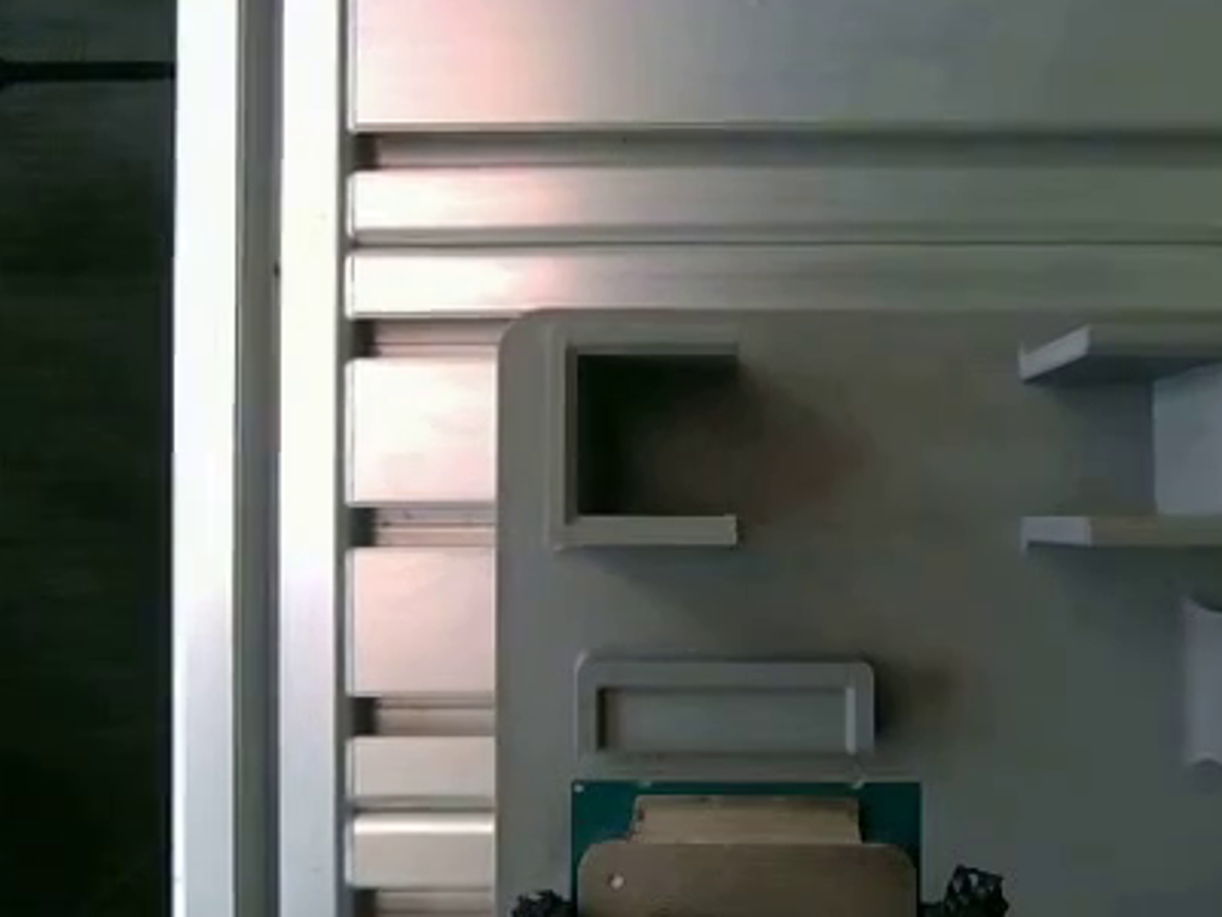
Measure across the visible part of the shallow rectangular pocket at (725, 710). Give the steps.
Real span ≈ 1.8 cm
Opposite edges: (725, 658), (725, 753)
Span in pixels = 753 - 658 = 95 px
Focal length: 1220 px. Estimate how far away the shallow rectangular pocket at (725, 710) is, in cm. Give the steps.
Depth = focal length * real span / span in pixels = 1220 * 1.8 / 95 = 23.1 cm
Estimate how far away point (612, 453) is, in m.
0.249
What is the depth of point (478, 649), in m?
0.254
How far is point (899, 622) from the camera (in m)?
0.247
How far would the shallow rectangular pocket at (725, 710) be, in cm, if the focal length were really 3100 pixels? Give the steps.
Depth = focal length * real span / span in pixels = 3100 * 1.8 / 95 = 58.7 cm
